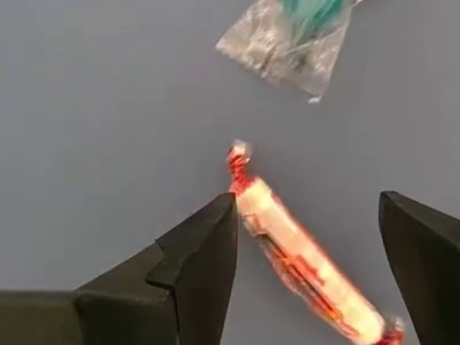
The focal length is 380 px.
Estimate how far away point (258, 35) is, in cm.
12.0
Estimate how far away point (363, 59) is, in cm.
12.6
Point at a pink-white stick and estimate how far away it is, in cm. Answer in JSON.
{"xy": [303, 265], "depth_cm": 11.5}
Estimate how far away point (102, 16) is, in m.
0.12
